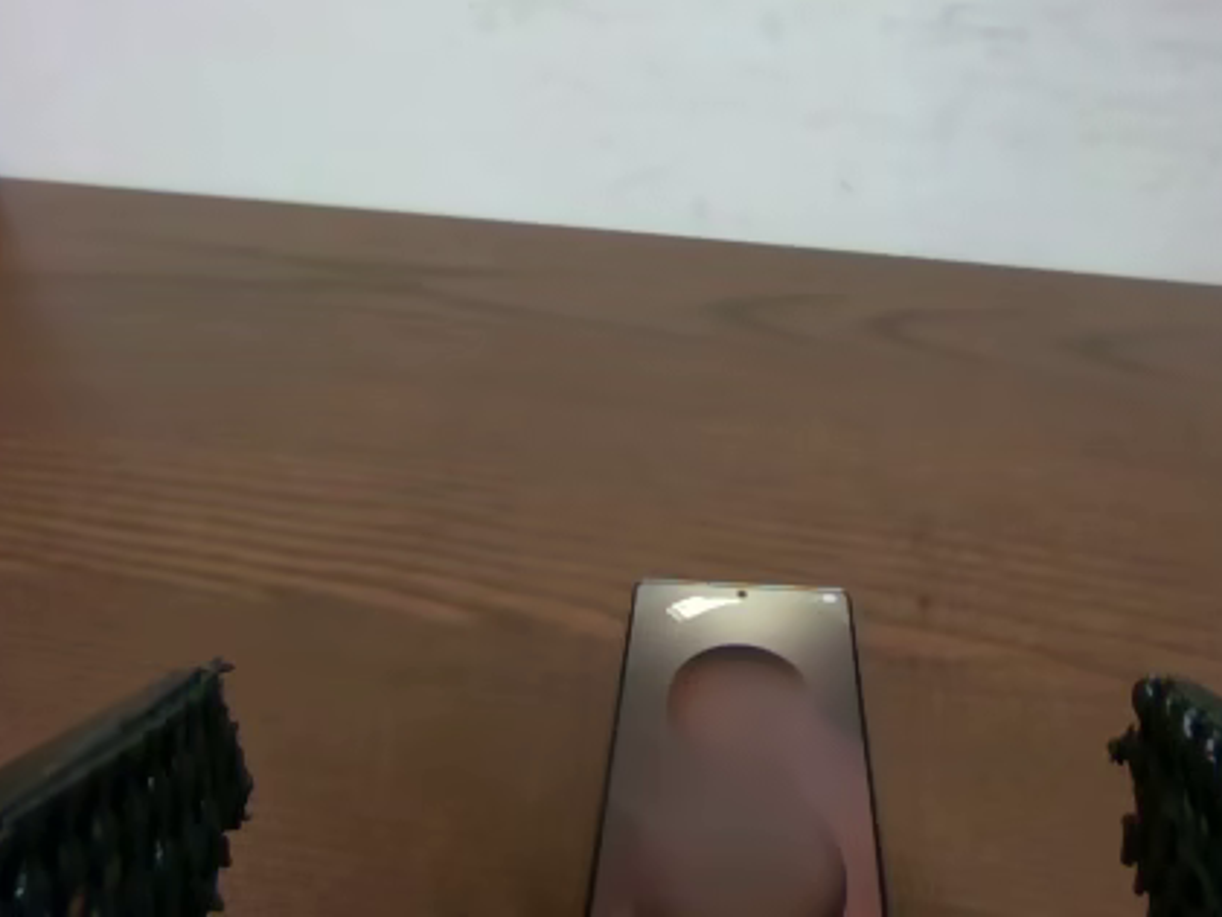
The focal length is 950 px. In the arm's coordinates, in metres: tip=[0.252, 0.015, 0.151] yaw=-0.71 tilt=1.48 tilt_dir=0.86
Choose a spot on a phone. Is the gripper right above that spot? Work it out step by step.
Phone: pixel (737, 816)
Going straight down, the gripper lands: below the picture
Error right in the picture ≈ 0.019 m
Error up in the picture ≈ 0.102 m
Picture right, in the arm's axes = (cos(yaw), sin(yaw)) = (cos(-0.71), sin(-0.71)) = (0.758, -0.652)
Picture up, in the arm's axes = (-sin(yaw), cos(yaw)) = (0.652, 0.758)
Move = error right × picture right + error up × picture up = 0.019 × (0.758, -0.652) + 0.102 × (0.652, 0.758) = (0.081, 0.065) m
Goal = tip + move = (0.252, 0.015) + (0.081, 0.065) = (0.333, 0.080) m
Length of the move = √(0.081² + 0.065²) = 0.104 m
Lined up (within 0.02 m)? 0.104 ≥ 0.02, so no
